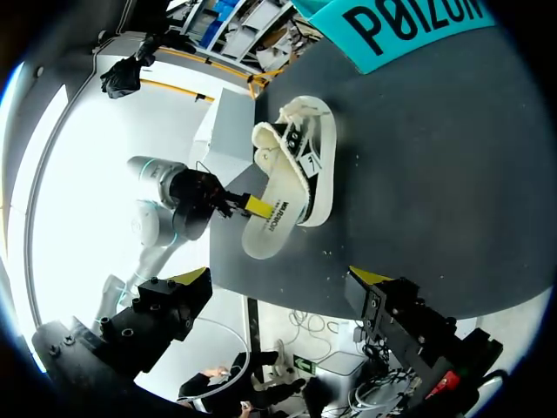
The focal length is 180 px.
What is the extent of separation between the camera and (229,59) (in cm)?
168.4

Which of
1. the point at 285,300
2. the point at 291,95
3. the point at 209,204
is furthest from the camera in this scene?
the point at 291,95

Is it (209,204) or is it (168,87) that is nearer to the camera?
(209,204)

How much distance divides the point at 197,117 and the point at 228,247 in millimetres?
1735

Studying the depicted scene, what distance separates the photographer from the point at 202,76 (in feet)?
5.360

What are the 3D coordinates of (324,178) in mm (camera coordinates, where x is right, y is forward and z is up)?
(68, 278, 43)

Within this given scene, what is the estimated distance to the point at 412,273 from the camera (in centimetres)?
17.2

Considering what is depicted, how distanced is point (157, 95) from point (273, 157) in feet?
6.911

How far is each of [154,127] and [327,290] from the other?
197.5cm

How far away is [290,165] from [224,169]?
34.7 cm

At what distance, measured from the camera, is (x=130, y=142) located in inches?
48.61

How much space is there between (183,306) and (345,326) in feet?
3.465

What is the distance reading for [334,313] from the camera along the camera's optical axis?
250 mm

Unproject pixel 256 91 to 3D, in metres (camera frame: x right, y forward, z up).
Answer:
(-0.305, 2.028, 1.479)

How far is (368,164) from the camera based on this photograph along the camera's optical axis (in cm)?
24.7

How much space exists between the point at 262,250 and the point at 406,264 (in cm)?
20.1

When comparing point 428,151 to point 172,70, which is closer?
point 428,151

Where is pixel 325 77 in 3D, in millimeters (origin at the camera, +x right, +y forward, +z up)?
(104, 338, 296)

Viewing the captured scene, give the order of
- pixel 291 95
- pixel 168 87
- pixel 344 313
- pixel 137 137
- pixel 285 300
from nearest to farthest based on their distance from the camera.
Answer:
pixel 344 313, pixel 285 300, pixel 291 95, pixel 168 87, pixel 137 137

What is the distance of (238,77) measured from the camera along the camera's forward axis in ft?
6.236

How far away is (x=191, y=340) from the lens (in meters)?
1.246

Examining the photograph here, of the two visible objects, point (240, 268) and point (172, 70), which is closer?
point (240, 268)

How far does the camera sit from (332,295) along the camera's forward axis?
0.260m
